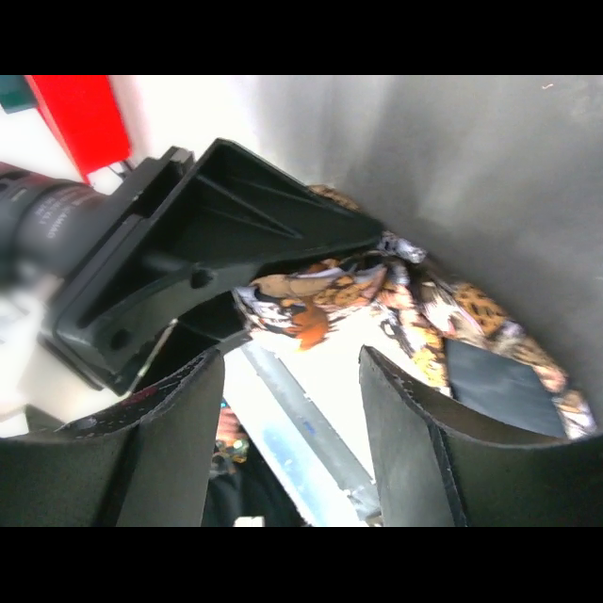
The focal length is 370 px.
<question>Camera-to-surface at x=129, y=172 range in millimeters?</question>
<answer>About 590 mm</answer>
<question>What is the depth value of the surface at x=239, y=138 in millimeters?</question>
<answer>About 235 mm</answer>
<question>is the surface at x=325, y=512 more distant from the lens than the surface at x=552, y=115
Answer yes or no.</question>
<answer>Yes</answer>
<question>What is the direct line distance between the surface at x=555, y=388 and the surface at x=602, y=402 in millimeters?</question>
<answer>About 13 mm</answer>
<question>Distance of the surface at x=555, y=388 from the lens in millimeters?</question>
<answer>About 128 mm</answer>
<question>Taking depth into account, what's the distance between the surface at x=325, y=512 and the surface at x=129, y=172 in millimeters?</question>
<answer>About 622 mm</answer>
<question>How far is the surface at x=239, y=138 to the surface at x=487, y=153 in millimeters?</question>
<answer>About 169 mm</answer>
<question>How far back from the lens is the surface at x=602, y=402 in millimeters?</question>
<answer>About 118 mm</answer>
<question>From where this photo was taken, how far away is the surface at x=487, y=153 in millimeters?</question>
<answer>About 110 mm</answer>
